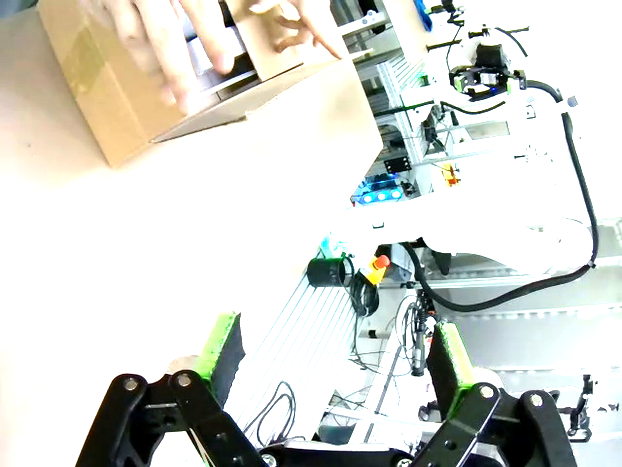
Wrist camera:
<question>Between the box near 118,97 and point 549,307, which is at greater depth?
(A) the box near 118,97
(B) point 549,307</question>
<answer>B</answer>
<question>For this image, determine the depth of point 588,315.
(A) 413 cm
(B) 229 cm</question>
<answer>B</answer>
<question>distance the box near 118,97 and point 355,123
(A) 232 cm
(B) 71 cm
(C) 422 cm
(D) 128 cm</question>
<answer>B</answer>
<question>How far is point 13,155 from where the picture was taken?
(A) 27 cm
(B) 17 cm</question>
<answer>A</answer>
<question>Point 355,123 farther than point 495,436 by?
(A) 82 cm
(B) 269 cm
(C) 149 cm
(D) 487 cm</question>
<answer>A</answer>
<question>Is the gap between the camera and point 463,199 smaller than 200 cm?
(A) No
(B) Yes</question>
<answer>B</answer>
